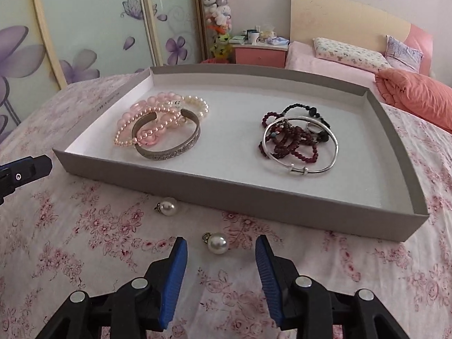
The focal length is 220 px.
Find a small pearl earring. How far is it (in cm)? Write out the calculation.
Location: (217, 242)
Endpoints: (205, 243), (228, 243)
Apparent size = 228 − 205 = 23 px
Actual size ≈ 1.4 cm
Distance from the camera = focal length × actual size ÷ apparent size = 220 × 1.4 ÷ 23 = 13.4 cm
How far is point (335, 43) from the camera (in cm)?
128.3
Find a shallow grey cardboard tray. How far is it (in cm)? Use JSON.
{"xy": [256, 201], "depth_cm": 12.6}
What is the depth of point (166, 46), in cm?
135.1
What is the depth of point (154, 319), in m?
0.06
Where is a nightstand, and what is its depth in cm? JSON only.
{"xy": [267, 55], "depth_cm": 151.5}
